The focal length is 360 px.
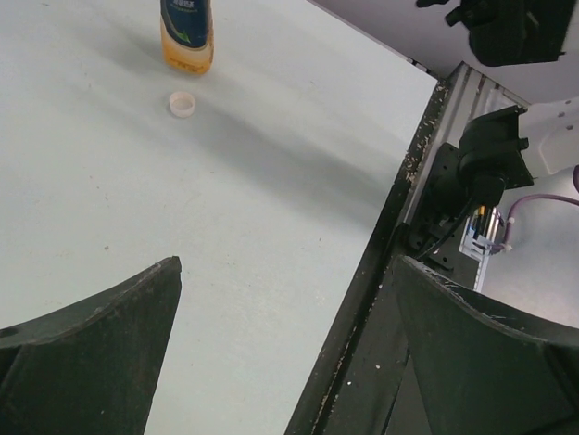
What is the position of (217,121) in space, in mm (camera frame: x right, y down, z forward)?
(-93, -123, 469)

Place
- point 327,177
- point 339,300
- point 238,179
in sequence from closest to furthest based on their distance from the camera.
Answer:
1. point 339,300
2. point 238,179
3. point 327,177

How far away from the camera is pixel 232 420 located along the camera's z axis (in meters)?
0.338

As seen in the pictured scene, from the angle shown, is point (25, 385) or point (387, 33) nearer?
point (25, 385)

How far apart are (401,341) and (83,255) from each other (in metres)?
0.354

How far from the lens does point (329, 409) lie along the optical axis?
363mm

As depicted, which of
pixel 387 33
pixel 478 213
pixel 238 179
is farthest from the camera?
pixel 387 33

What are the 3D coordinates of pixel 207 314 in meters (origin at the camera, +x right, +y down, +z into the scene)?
(-0.084, 0.100, 0.370)

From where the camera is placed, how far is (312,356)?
381mm

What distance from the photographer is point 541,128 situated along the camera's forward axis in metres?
0.354

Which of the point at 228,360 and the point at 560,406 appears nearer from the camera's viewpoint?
the point at 560,406

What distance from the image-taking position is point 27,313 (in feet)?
1.083

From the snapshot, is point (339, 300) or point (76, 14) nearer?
point (339, 300)

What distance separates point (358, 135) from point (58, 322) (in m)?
0.485

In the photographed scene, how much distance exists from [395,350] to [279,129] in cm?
31.1

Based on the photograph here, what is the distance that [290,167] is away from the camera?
47.0cm

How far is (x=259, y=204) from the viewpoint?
17.18 inches

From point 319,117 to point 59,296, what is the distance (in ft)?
1.254

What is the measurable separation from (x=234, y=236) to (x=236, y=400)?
0.168 metres

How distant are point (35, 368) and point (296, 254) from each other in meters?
0.362

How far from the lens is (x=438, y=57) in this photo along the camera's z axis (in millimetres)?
662

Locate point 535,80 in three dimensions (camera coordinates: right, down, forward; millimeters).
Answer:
(427, -238, 621)

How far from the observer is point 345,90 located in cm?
55.2
